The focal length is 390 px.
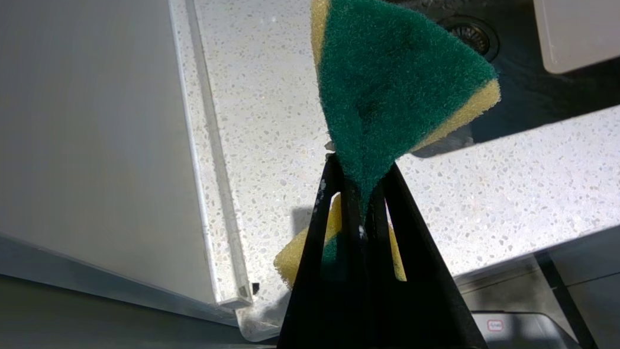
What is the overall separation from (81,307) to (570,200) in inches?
13.37

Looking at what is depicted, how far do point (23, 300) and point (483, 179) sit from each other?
30.5 cm

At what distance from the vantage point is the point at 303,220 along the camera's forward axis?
0.309m

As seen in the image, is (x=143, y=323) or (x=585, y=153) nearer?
(x=143, y=323)

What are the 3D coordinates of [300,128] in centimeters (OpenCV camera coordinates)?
(-0.8, -4.2, 35.4)

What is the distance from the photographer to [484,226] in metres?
0.298

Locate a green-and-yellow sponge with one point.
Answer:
(396,78)

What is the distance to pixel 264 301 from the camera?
28.9 cm

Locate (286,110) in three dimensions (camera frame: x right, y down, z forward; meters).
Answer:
(-0.022, -0.060, 0.364)

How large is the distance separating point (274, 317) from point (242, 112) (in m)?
0.187

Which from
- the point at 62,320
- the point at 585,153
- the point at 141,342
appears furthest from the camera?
the point at 585,153

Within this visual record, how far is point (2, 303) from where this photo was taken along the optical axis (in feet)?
0.422

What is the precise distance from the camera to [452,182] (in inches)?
12.43

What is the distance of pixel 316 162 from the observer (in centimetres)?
33.4

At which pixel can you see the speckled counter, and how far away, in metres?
(538, 185), 0.309 metres

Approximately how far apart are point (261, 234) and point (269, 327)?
7.1cm

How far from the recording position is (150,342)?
0.717ft

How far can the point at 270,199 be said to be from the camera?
32.5cm
